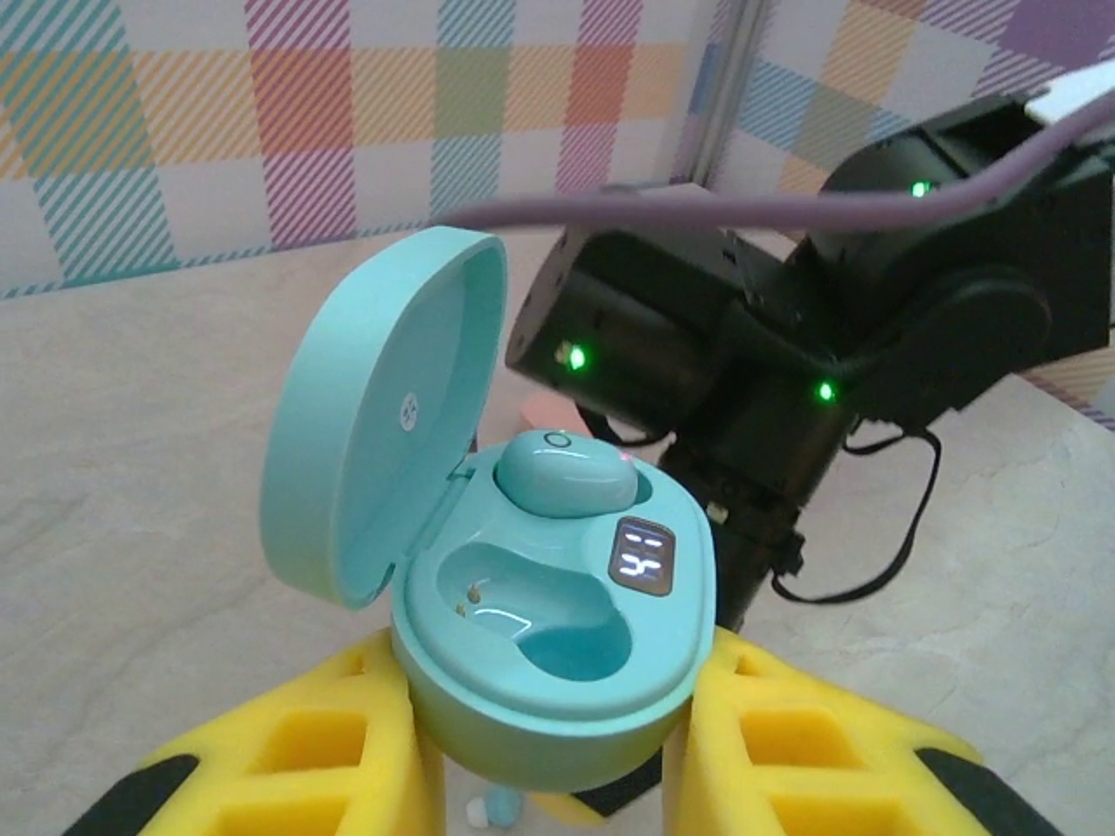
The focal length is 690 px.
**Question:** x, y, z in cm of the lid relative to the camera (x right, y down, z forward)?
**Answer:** [-1.8, -0.4, 8.9]

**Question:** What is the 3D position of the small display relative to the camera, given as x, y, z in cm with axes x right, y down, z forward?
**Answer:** [1.2, 1.9, 8.9]

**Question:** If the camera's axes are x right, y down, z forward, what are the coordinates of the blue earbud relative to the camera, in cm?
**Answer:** [0.1, 0.8, 9.7]

